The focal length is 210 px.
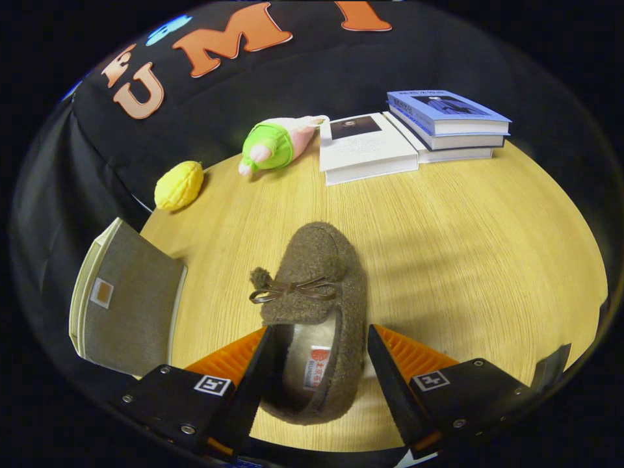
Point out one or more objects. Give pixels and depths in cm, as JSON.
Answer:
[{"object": "brown shoe", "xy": [314, 312], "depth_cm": 14.3}]

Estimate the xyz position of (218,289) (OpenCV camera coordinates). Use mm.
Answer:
(-142, 94, 288)

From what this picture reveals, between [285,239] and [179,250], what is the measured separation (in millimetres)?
277

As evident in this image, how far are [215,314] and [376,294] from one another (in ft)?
0.715

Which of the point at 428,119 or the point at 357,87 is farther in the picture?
the point at 357,87

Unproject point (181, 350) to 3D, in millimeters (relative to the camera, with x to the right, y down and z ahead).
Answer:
(-204, 202, 234)

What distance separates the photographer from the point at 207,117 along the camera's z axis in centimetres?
58.2

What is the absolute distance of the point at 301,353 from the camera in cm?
13.4

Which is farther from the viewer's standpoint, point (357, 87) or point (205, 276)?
point (357, 87)

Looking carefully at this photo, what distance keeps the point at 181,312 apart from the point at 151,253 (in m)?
0.123

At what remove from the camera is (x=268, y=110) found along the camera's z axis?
56.8cm

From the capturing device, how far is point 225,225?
392mm

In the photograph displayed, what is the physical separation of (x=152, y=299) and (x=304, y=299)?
270 millimetres

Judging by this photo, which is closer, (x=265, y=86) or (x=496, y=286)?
(x=496, y=286)

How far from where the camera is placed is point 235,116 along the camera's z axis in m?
0.586

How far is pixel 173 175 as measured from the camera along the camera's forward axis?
1.574 feet

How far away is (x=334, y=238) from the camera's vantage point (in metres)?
0.204

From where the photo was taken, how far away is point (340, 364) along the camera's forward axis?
0.117m
